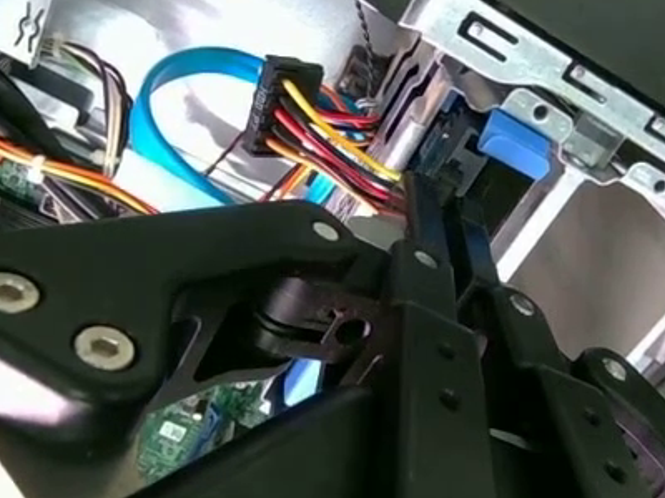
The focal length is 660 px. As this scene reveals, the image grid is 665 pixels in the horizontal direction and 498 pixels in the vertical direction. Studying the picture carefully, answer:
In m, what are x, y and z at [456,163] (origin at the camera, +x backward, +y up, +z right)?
(-0.157, 0.021, 0.030)

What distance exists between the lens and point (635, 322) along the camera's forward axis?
7.47 inches

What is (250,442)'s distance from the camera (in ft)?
0.243

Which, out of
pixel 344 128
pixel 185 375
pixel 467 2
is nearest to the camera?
pixel 185 375

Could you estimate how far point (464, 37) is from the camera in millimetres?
130

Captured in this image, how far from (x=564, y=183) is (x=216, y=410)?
0.258 metres

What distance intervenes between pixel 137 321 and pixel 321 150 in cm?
8.6

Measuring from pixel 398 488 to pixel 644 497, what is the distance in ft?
0.114

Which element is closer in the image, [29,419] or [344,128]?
[29,419]

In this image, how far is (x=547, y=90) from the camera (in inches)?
5.28

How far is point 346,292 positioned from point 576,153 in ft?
0.244

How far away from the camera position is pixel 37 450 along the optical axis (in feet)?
0.233

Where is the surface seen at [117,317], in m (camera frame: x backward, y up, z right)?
(-0.077, -0.008, -0.024)

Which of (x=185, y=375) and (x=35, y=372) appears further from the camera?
(x=185, y=375)

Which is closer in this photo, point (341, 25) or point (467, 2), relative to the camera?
point (467, 2)

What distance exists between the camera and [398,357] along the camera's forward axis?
88mm

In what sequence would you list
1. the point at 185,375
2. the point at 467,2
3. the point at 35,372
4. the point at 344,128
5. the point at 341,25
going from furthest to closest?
the point at 341,25, the point at 344,128, the point at 467,2, the point at 185,375, the point at 35,372

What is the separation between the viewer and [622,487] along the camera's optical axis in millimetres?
78

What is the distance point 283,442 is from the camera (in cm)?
7.5

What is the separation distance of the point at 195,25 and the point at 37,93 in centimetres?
7.6

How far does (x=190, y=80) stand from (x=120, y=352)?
25.2 cm

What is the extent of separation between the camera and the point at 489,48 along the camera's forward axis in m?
0.131

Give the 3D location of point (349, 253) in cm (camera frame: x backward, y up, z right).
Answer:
(-11.6, -0.1, 0.3)
